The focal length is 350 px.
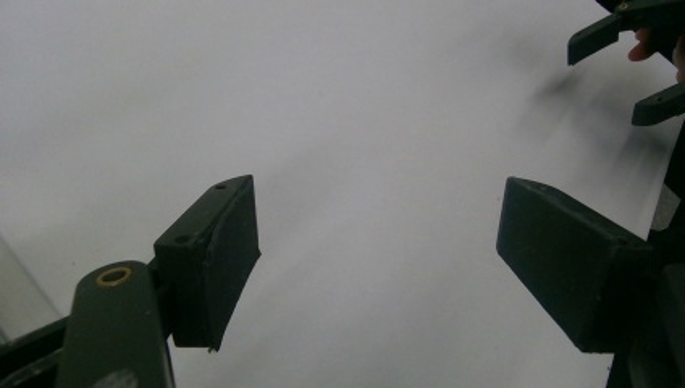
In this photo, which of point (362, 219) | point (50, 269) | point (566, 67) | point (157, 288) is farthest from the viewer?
point (566, 67)

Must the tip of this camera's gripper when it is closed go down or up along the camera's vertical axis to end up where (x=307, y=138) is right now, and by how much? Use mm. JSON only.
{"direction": "up", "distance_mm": 36}

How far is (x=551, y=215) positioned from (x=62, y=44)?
0.815 feet

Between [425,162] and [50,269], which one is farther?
[425,162]

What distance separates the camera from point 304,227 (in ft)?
0.625

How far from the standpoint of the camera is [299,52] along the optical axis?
0.793 feet

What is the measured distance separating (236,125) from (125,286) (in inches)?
6.00

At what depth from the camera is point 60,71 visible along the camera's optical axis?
0.610 ft

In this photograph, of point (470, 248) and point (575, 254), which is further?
point (470, 248)

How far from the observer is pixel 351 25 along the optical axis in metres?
0.270

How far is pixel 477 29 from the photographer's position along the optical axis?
31.9 centimetres

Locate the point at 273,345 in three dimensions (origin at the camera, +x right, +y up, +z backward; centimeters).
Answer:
(-3.2, -7.0, -16.2)

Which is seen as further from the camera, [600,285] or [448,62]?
[448,62]

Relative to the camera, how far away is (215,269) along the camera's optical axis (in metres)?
0.074

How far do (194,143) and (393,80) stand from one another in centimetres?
14.7

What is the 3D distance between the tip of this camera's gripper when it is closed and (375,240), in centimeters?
9.2

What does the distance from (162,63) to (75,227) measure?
105 mm

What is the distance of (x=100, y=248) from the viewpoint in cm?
15.8

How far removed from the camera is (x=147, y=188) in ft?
0.572

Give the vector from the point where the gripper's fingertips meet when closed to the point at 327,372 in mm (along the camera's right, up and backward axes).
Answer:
(-17, -82, -53)

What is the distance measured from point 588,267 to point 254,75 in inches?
8.08

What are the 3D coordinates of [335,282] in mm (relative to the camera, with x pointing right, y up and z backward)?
(-4, -46, -183)

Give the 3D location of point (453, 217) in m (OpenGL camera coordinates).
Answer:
(0.070, -0.015, -0.223)

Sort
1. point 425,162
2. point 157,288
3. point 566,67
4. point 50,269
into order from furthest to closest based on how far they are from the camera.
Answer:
point 566,67
point 425,162
point 50,269
point 157,288

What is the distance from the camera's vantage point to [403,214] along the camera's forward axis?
0.212 metres

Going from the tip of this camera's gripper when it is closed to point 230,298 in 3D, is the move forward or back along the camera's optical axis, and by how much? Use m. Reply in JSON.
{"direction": "back", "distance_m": 0.029}

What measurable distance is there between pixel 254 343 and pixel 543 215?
5.22 inches
